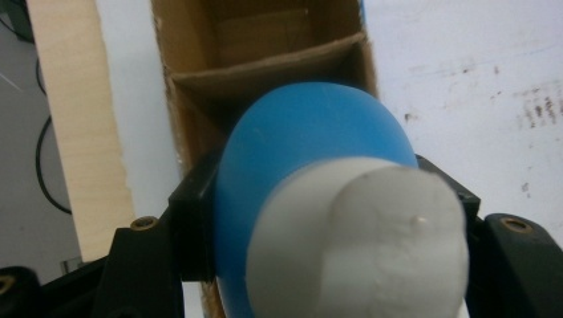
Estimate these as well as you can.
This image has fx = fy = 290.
[INFO] camera proximity the white cap at column 371, row 244 vs the spot at column 116, row 70: The white cap at column 371, row 244.
[INFO] farther of the spot at column 246, row 206 and the cardboard divider at column 266, row 65: The cardboard divider at column 266, row 65.
[INFO] range to the blue bottle at column 292, row 164: 3 inches.
[INFO] 3D dist the blue bottle at column 292, row 164 to the cardboard divider at column 266, row 65: 3 inches.
